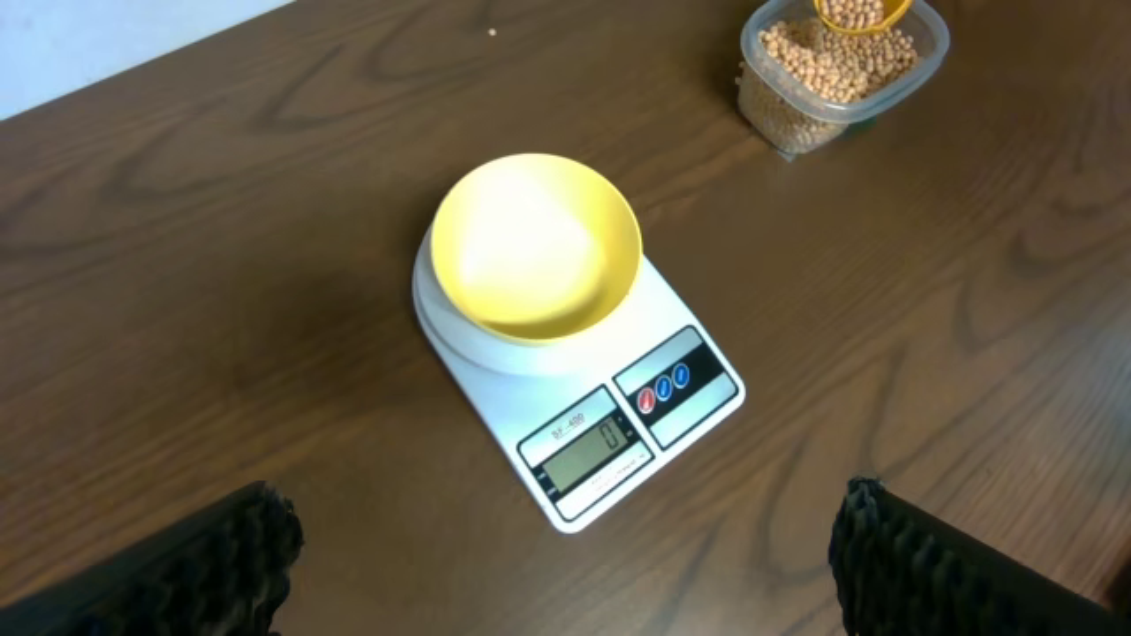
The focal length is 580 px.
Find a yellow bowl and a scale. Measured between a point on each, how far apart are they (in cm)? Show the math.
Yellow bowl: pixel (536, 230), depth ~ 37.3 cm
Scale: pixel (594, 403), depth ~ 35.6 cm
Difference in the image plane ~ 11.6 cm
Depth difference = 37.3 - 35.6 = 1.7 cm
Straight-line distance = sqrt(difference in the image plane**2 + depth difference**2) = sqrt(11.6**2 + 1.7**2) = 11.7 cm
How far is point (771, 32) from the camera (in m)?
0.44
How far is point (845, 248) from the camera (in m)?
0.45
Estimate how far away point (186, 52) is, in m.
0.46
